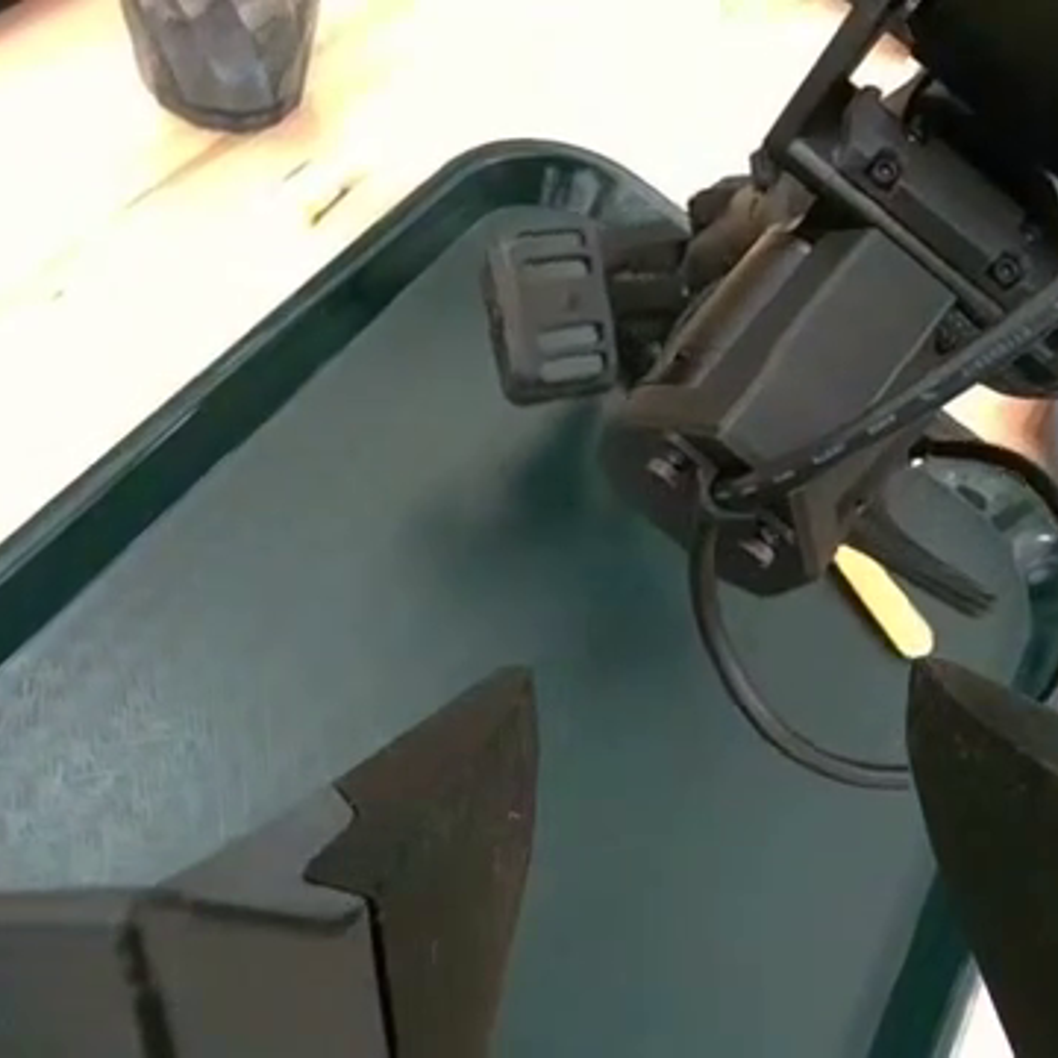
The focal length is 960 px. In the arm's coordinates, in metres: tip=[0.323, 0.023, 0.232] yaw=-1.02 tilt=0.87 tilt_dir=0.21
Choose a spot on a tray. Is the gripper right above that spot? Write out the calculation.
Tray: at (348, 539)
Going straight down, the gripper lands at: (403, 899)
Gap right in the picture: about -0.033 m
Gap up in the picture: about 0.124 m
Picture right, in the arm's axes = (cos(yaw), sin(yaw)) = (cos(-1.02), sin(-1.02)) = (0.523, -0.852)
Picture up, in the arm's axes = (-sin(yaw), cos(yaw)) = (0.852, 0.523)
Move = gap right * picture right + gap up * picture up = -0.033 * (0.523, -0.852) + 0.124 * (0.852, 0.523) = (0.088, 0.093) m
New position = tip + move = (0.323, 0.023) + (0.088, 0.093) = (0.411, 0.116) m
Length of the move = sqrt(0.088^2 + 0.093^2) = 0.128 m
Lined up (within 0.02 m)? 0.128 >= 0.02, so no
